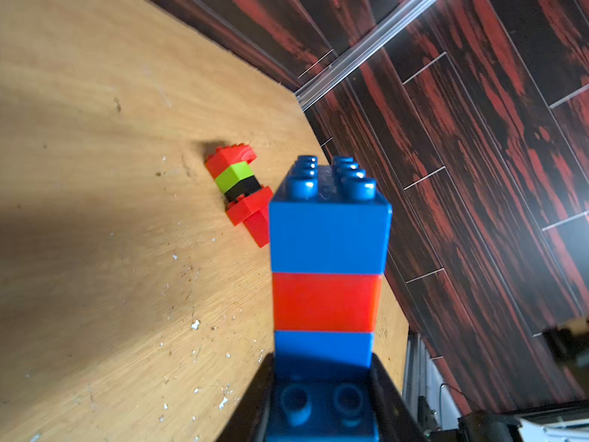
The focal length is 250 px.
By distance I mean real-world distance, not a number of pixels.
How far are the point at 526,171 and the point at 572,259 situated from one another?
8.33 inches

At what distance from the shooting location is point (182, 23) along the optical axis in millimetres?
398

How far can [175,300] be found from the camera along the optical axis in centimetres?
21.2

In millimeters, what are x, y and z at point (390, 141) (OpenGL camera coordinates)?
(259, 198, -645)

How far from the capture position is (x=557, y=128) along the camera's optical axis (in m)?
0.48

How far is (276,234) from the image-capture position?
68 mm

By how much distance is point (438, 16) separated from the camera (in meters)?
0.55

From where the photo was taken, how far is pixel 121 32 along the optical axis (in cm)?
29.1

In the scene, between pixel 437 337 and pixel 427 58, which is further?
pixel 437 337

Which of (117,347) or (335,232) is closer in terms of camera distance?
(335,232)

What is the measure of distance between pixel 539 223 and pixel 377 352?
46.9cm

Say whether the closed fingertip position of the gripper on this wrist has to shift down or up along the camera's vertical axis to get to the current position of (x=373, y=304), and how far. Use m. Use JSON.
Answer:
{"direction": "up", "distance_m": 0.027}

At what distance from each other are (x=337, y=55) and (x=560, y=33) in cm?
46.9

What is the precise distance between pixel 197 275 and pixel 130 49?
24.6cm

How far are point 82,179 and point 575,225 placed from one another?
2.717 feet

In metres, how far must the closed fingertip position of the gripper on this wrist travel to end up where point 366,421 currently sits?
0.03

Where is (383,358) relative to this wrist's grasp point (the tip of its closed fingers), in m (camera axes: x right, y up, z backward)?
(0.168, -0.201, -0.376)

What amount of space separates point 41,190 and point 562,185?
2.676 feet

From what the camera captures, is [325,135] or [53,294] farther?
[325,135]

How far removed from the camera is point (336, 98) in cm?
69.4

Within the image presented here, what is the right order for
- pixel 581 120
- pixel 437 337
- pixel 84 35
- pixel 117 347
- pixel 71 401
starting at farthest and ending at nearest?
pixel 437 337
pixel 581 120
pixel 84 35
pixel 117 347
pixel 71 401

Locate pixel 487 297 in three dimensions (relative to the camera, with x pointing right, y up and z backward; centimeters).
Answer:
(49.8, -18.5, -59.3)

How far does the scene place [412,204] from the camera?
0.65m

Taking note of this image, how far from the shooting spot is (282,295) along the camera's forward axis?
7.5cm

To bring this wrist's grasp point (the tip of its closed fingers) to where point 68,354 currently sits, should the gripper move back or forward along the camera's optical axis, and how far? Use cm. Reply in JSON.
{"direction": "forward", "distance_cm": 5.7}

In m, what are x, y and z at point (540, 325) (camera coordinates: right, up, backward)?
(0.600, -0.238, -0.545)

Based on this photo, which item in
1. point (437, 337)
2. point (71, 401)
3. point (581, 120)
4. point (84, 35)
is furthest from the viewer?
point (437, 337)
